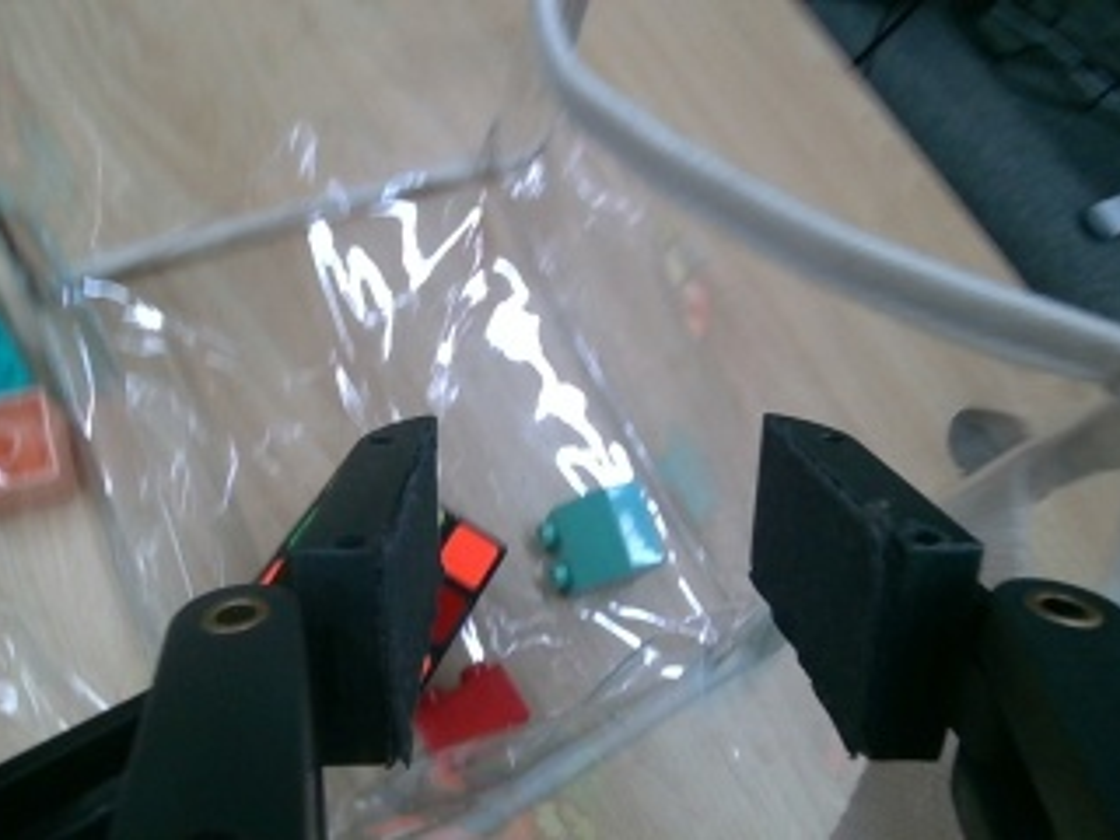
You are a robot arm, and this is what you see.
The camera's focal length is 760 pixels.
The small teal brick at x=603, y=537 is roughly 4.2 centimeters across.
